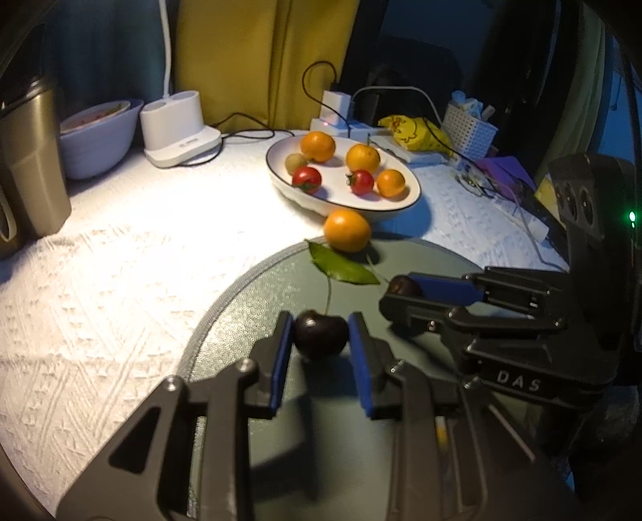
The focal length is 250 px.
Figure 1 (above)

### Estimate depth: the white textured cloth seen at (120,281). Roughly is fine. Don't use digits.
fourteen centimetres

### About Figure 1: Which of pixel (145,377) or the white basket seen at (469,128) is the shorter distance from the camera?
pixel (145,377)

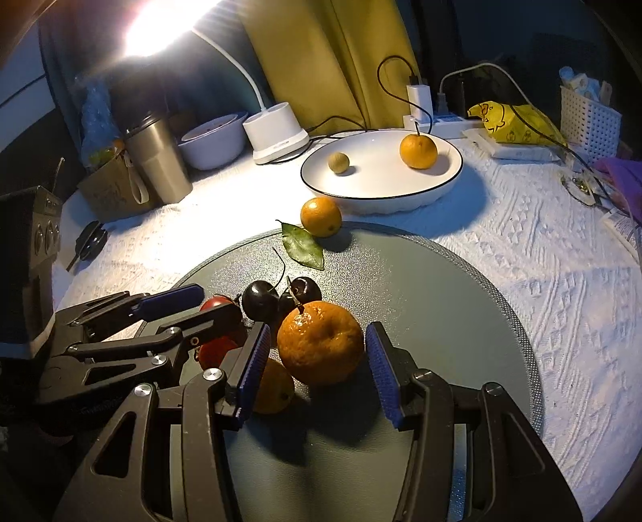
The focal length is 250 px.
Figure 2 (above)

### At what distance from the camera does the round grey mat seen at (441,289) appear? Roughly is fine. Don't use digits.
fifteen centimetres

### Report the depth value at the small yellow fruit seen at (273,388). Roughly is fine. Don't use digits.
eleven centimetres

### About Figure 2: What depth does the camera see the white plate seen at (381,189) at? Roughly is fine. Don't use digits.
twenty-four centimetres

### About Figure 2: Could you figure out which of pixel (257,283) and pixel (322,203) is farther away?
pixel (322,203)

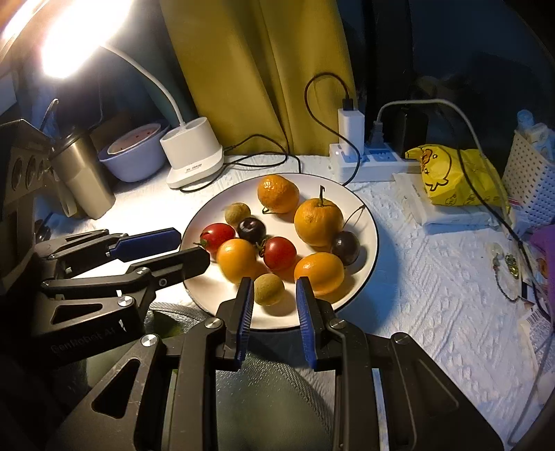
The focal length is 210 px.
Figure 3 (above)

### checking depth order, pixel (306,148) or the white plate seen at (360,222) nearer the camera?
the white plate seen at (360,222)

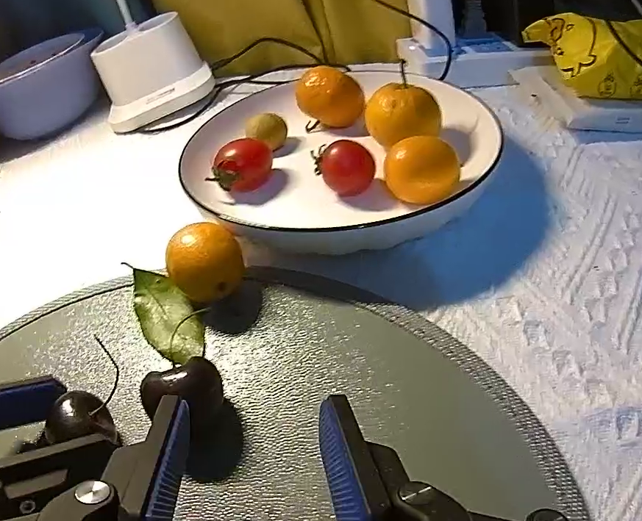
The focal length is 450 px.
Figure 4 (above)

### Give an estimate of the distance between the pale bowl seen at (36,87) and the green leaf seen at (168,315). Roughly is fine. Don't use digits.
thirty centimetres

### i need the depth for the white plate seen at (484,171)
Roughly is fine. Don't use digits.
nineteen centimetres

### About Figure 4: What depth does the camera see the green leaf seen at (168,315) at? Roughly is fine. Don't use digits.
nineteen centimetres

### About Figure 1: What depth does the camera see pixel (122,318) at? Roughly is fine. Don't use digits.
twelve centimetres

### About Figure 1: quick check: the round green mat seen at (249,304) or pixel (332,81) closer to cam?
the round green mat seen at (249,304)

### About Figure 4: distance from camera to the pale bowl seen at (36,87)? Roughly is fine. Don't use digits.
thirty-three centimetres

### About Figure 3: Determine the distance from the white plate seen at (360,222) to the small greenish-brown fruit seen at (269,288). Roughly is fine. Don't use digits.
ten centimetres

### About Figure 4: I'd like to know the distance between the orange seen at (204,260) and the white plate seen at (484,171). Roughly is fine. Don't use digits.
thirteen centimetres

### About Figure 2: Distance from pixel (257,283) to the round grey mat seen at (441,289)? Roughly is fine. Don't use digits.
twelve centimetres

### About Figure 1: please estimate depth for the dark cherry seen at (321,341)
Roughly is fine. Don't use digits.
eleven centimetres

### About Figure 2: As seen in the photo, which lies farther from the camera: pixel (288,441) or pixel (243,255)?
pixel (243,255)

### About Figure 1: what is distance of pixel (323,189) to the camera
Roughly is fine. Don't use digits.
twenty-five centimetres

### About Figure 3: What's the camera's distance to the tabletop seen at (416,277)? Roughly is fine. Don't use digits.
sixteen centimetres

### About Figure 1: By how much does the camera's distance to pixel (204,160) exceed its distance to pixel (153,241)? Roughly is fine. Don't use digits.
ten centimetres

